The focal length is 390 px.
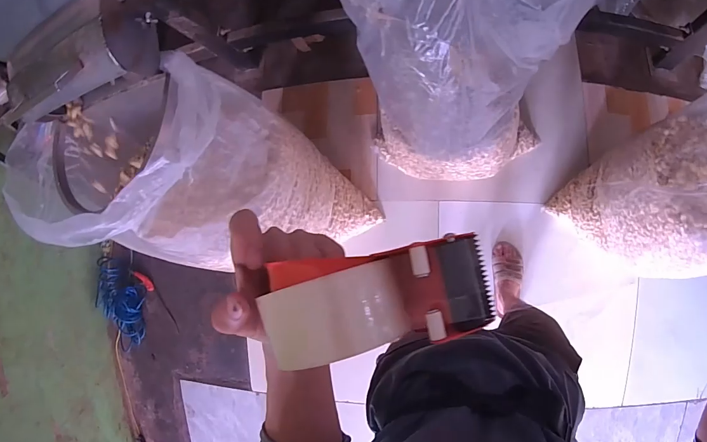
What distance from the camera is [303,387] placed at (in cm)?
33.8

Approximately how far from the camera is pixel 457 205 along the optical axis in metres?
1.44

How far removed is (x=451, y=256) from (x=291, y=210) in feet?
2.68

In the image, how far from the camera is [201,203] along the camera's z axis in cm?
81.3

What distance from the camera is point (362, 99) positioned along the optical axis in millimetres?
1510

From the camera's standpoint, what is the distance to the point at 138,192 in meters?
0.48

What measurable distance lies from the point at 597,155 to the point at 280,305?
153.4 centimetres

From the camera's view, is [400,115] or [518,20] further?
[400,115]

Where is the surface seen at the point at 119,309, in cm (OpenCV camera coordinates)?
(-133.7, 43.8, 188.7)

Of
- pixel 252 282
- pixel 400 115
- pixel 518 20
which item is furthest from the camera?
pixel 400 115

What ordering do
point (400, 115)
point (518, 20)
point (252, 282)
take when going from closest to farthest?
point (252, 282) < point (518, 20) < point (400, 115)

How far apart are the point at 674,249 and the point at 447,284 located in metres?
0.74

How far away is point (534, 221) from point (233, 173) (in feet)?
3.62

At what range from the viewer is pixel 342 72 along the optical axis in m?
1.63

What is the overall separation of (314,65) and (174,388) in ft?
5.83

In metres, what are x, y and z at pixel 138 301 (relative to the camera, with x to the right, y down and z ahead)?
(-1.187, 0.390, 1.884)

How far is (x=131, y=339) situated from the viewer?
1.91m

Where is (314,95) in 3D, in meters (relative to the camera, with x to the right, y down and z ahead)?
(-0.172, -0.539, 1.611)

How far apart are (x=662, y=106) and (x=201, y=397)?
2734mm

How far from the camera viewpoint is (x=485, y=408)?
15.46 inches

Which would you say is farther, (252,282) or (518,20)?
(518,20)

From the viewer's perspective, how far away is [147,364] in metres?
1.91
